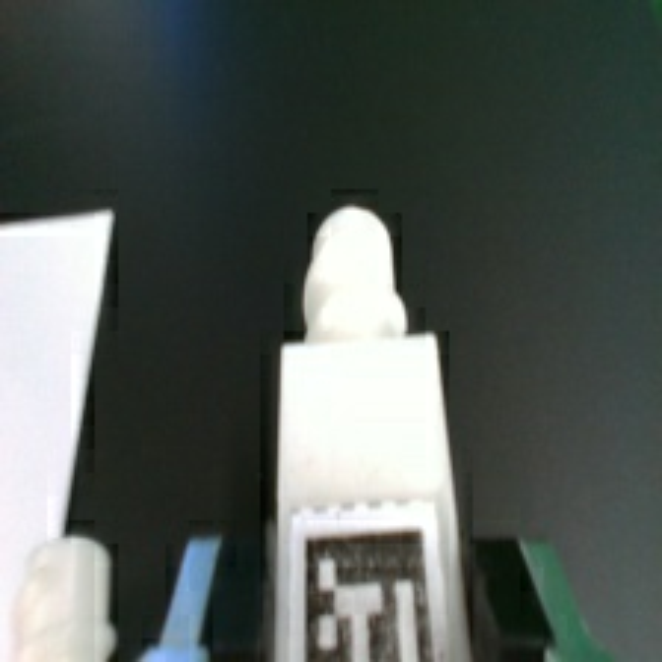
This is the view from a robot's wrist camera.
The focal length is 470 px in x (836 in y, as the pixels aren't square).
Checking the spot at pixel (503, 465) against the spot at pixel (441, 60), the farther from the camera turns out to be the spot at pixel (441, 60).
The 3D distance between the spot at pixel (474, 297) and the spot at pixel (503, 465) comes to 36 millimeters.
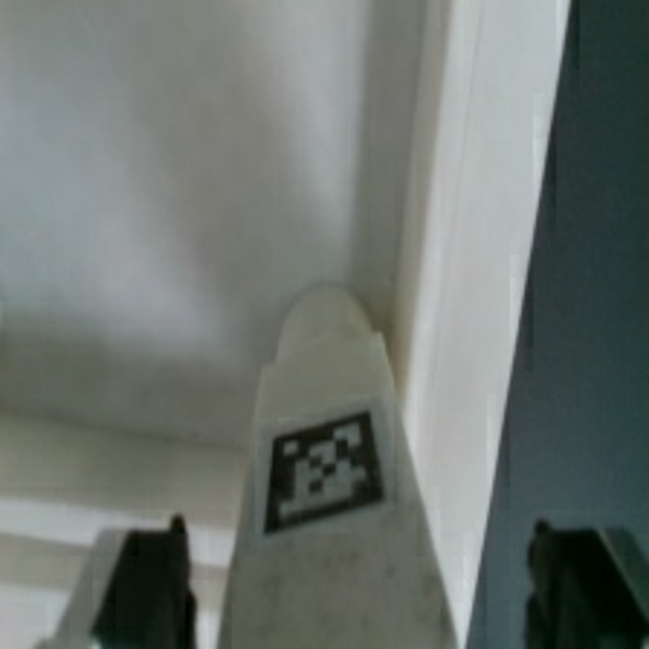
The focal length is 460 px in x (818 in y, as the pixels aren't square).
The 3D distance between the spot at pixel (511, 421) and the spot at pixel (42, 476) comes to 146 millimeters.
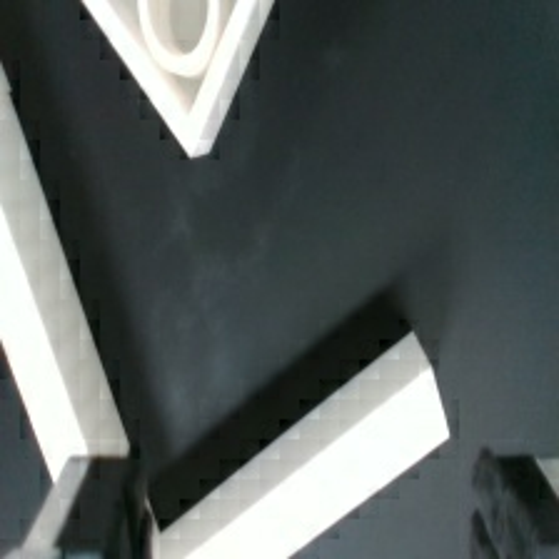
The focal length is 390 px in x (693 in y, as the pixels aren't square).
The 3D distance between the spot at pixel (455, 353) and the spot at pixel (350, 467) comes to 65 millimeters.
